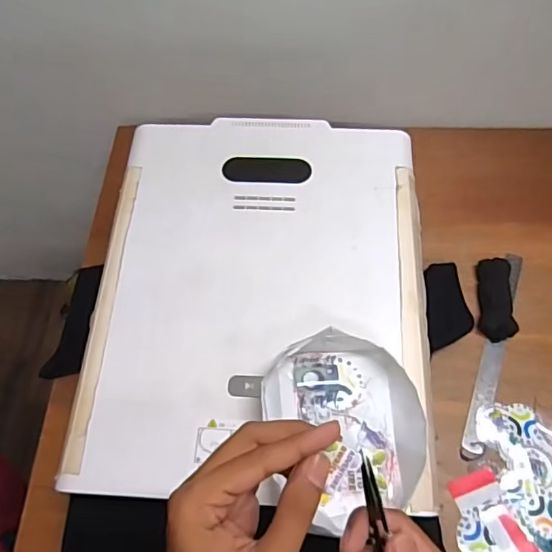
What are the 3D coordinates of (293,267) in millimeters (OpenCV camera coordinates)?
(22, -11, 653)

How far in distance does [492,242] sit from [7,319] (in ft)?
5.050

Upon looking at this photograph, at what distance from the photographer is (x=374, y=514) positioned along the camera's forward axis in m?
0.308

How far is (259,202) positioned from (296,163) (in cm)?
8.2

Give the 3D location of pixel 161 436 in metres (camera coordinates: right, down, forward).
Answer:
(-0.126, 0.177, 0.571)

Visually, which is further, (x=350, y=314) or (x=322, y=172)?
(x=322, y=172)

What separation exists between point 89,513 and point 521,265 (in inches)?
28.09

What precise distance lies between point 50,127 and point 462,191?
1543 mm

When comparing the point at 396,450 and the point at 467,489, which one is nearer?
the point at 396,450

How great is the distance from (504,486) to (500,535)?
0.193ft

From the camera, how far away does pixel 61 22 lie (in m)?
1.818

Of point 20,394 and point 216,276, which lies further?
point 20,394

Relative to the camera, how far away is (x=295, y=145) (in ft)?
2.409

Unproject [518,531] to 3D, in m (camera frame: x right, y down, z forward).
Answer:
(0.306, 0.323, 0.665)

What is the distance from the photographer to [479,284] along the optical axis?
81.8cm

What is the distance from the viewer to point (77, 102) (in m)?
1.887

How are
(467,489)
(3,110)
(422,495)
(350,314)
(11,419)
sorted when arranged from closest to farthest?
(422,495) → (350,314) → (467,489) → (11,419) → (3,110)

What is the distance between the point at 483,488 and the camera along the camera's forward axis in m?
0.689

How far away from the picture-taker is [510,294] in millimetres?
810

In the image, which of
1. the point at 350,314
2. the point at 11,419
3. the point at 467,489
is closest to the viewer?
the point at 350,314

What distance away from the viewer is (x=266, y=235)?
67.3cm

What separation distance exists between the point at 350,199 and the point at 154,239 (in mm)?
265

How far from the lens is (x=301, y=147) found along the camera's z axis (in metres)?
0.732
